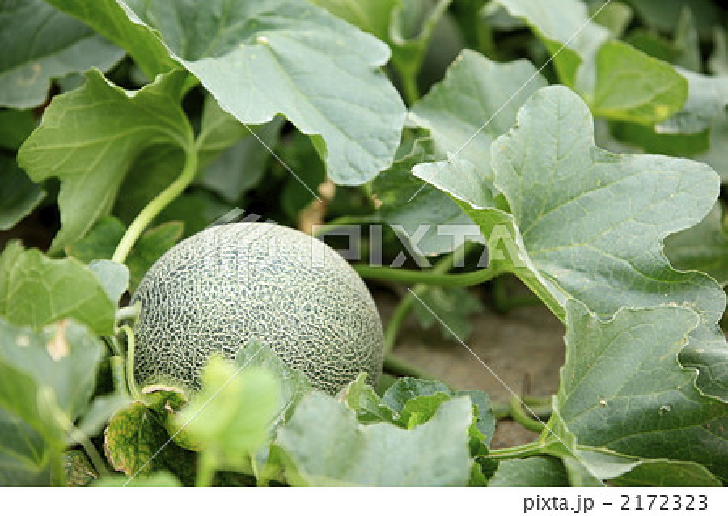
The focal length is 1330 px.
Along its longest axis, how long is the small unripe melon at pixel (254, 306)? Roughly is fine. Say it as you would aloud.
thirteen centimetres
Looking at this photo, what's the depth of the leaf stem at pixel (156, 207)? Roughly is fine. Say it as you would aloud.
seventy-eight centimetres
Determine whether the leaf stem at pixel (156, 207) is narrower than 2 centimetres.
yep
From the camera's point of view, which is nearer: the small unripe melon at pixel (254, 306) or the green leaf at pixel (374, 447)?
the green leaf
